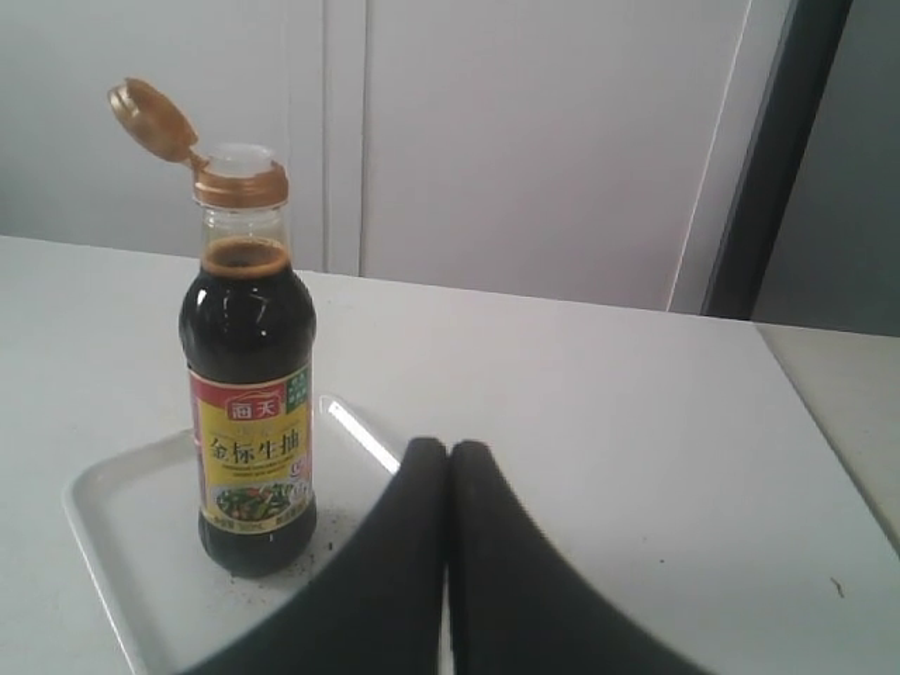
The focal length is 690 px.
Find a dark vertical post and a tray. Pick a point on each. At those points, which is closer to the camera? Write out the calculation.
Dark vertical post: pixel (775, 156), depth ≈ 94.5 cm
Tray: pixel (127, 563), depth ≈ 40.4 cm
Depths: 40.4 < 94.5
Closer to the camera: tray
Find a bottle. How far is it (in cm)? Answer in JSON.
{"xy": [251, 421], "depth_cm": 34.8}
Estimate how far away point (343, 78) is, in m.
1.05
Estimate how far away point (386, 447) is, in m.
0.50
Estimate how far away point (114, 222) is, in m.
1.22
